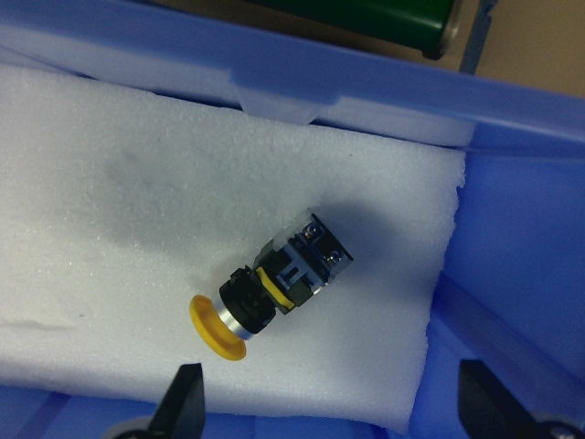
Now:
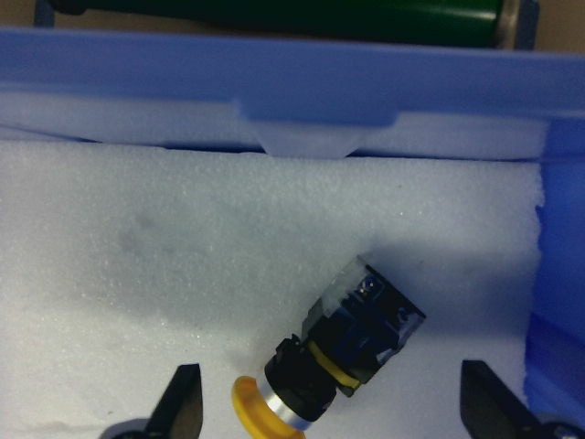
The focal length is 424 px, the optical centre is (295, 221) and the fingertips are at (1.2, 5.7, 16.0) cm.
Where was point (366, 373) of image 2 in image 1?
[301, 298]
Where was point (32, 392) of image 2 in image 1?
[12, 292]
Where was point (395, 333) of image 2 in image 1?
[327, 270]
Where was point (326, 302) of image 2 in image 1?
[276, 240]
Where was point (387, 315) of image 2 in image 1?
[323, 255]
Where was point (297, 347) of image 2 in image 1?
[248, 275]
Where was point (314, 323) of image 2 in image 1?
[264, 254]
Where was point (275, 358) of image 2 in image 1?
[229, 282]
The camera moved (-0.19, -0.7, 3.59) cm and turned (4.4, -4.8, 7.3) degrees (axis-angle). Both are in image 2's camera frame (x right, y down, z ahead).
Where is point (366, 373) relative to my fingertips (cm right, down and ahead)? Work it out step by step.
Same point in image 1: (301, 298)
Lens distortion: small
Corrected for the turn = (301, 298) rotated by (-4.4, 4.8, -7.3) degrees = (349, 329)
Disparity in y = 329 − 373 = -44 px
Pixels from centre = 329 − 221 = 108 px
Depth = (focal length × move down − pixels from centre × move ahead) / disparity = (424 × (-0.7) − 108 × 3.59) / (-44) = (-296.8 − 387.72) / (-44) = -684.52 / (-44) = 15.6 cm
Right of the camera = (x − centre x) × depth / focal length = (366 − 295) × 15.6 / 424 = 2.6 cm
Down from the camera = (y − centre y) × depth / focal length = (373 − 221) × 15.6 / 424 = 5.6 cm
From the fingertips = (right, down, depth) − fingertips = (2.6, 5.6, 15.6) − (1.2, 5.7, 16.0) = (1.4, -0.1, -0.4) cm
Between the fingers? yes
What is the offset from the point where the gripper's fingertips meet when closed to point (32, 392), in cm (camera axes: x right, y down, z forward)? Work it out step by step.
Same point in image 1: (12, 292)
Lens distortion: small
Corrected for the turn = (12, 292) rotated by (-4.4, 4.8, -7.3) degrees = (69, 354)
Disparity in y = 354 − 392 = -38 px
Pixels from centre = 354 − 221 = 133 px
Depth = (focal length × move down − pixels from centre × move ahead) / disparity = (424 × (-0.7) − 133 × 3.59) / (-38) = (-296.8 − 477.47) / (-38) = -774.27 / (-38) = 20.4 cm
Right of the camera = (x − centre x) × depth / focal length = (32 − 295) × 20.4 / 424 = -12.7 cm
Down from the camera = (y − centre y) × depth / focal length = (392 − 221) × 20.4 / 424 = 8.2 cm
From the fingertips = (right, down, depth) − fingertips = (-12.7, 8.2, 20.4) − (1.2, 5.7, 16.0) = (-13.9, 2.5, 4.4) cm
Between the fingers? no
